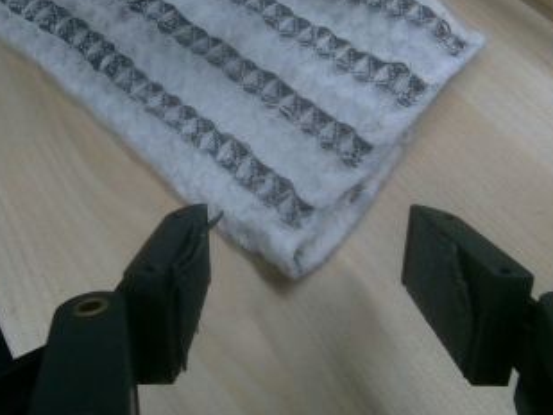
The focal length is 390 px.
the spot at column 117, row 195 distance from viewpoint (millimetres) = 140
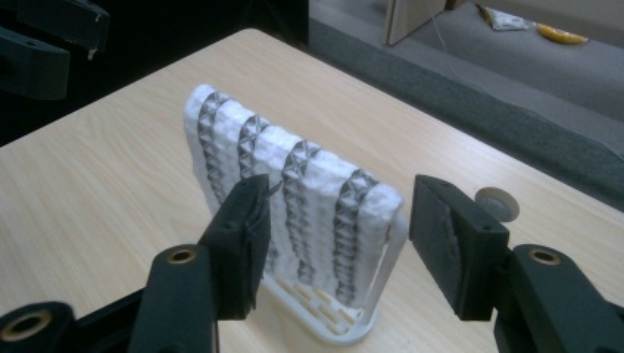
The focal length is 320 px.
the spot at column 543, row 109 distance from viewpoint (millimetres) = 1362
